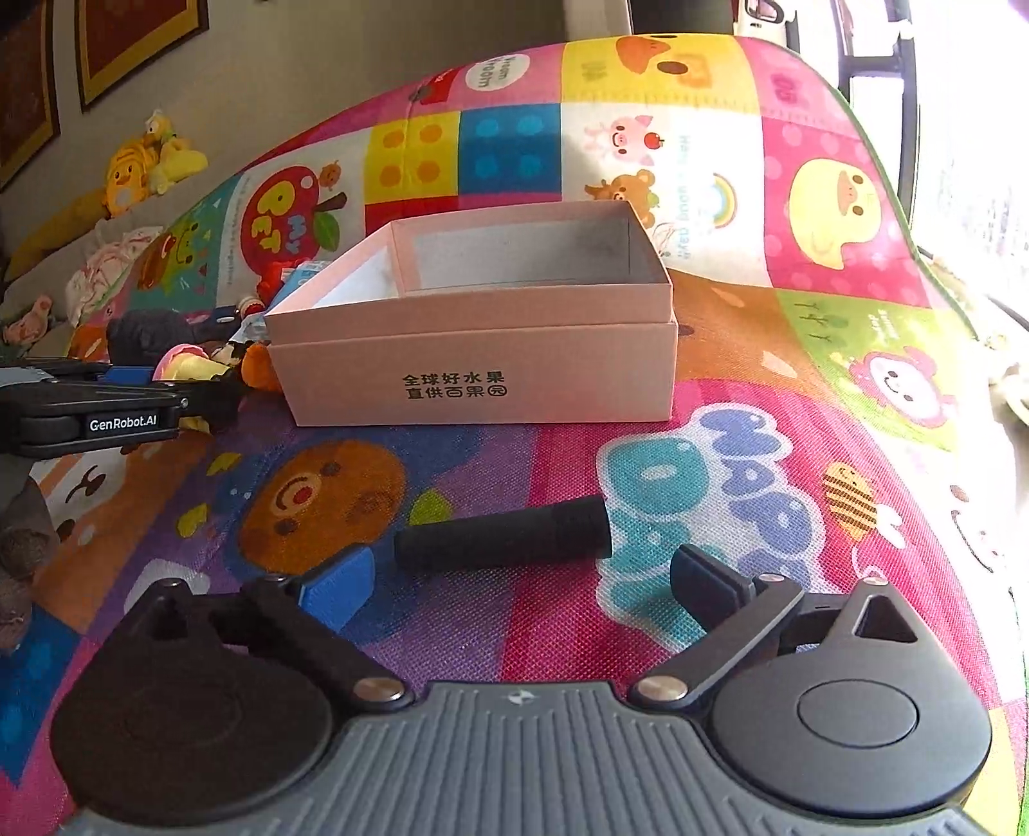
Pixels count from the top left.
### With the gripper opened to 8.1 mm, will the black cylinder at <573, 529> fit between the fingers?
No

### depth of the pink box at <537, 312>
196 mm

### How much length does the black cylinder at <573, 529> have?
73 mm

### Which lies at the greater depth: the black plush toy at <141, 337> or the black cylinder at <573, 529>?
The black plush toy

